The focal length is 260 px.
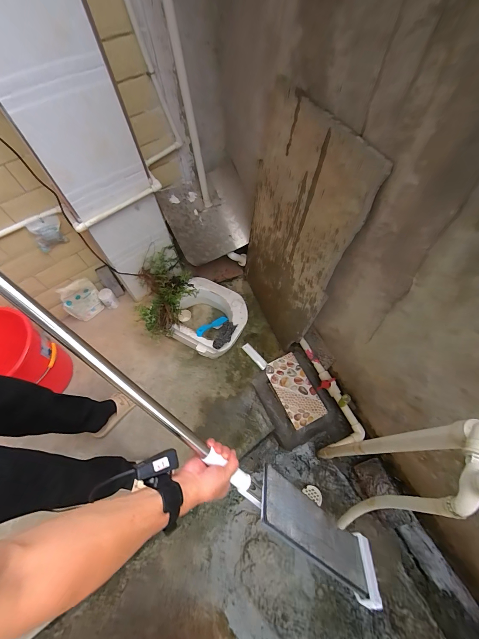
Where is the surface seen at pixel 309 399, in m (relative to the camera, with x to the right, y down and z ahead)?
(0.309, 0.349, 1.153)

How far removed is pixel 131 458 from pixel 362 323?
39.56 inches

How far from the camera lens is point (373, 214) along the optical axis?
62.9 centimetres

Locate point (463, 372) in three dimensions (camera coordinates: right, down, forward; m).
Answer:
(0.486, 0.114, 0.571)

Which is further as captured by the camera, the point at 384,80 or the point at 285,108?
the point at 285,108

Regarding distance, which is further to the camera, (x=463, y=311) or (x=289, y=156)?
(x=289, y=156)

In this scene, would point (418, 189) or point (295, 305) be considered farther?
point (295, 305)

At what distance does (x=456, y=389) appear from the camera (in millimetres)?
612

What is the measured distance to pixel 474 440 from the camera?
33.7 centimetres

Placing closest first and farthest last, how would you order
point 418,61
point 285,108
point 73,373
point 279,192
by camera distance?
point 418,61 → point 285,108 → point 279,192 → point 73,373

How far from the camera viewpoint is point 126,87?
93.8cm

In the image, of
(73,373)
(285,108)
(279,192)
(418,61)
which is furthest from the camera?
(73,373)

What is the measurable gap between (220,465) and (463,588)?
1003 mm

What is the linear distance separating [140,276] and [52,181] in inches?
19.62

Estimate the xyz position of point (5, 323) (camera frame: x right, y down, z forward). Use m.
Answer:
(-0.908, 0.014, 1.021)

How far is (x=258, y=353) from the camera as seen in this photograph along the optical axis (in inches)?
49.90

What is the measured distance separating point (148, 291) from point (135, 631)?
4.182 feet

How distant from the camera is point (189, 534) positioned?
1.01 meters

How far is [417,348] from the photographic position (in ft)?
2.17

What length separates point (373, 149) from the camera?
56.6 centimetres

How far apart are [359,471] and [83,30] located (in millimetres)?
1648

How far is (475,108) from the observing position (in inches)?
15.30

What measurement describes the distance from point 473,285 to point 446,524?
2.455ft
